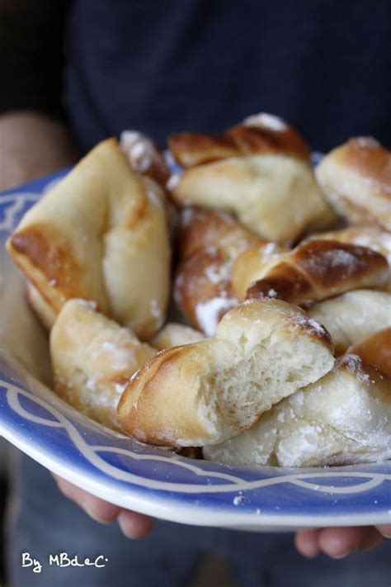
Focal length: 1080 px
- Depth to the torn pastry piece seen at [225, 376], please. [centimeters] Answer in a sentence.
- The z-distance from the camera to the torn pastry piece seen at [225, 376] is 36.1 centimeters.
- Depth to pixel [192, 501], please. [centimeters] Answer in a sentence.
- The z-distance from the camera to pixel [192, 501] is 33.4 centimeters.
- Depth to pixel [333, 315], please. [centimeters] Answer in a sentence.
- The z-distance from the camera to pixel [333, 315] is 40.9 centimeters.
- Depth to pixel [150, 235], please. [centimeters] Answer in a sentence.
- The z-distance from the camera to pixel [150, 235] is 46.2 centimeters.
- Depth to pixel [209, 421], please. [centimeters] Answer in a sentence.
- The z-distance from the camera to pixel [209, 421] is 35.3 centimeters.
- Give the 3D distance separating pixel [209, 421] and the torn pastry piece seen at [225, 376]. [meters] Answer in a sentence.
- The distance from pixel [209, 421] to the torn pastry piece seen at [225, 376] is 0.017 meters.
